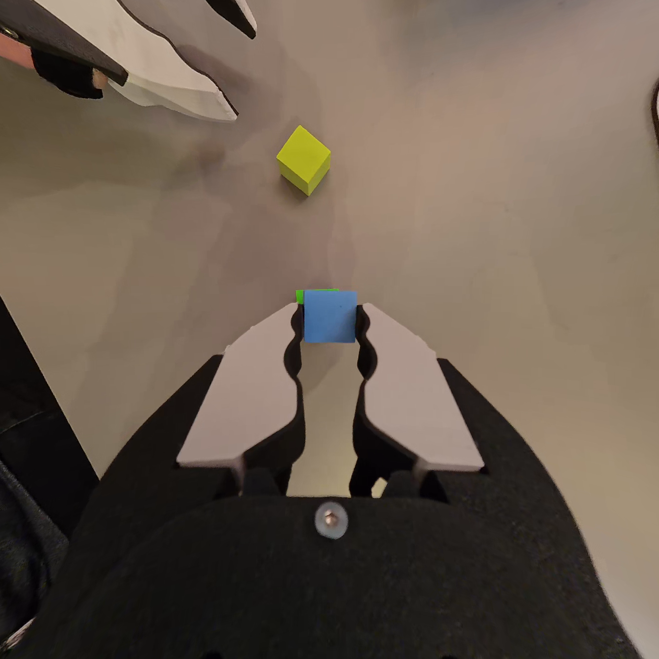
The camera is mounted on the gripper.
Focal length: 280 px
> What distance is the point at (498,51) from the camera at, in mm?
198 mm
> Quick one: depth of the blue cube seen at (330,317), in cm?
13.1 cm
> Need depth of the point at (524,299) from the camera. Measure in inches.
8.7 in
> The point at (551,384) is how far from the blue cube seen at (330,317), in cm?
21.5 cm
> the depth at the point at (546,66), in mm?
200 mm
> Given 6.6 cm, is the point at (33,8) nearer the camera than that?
no
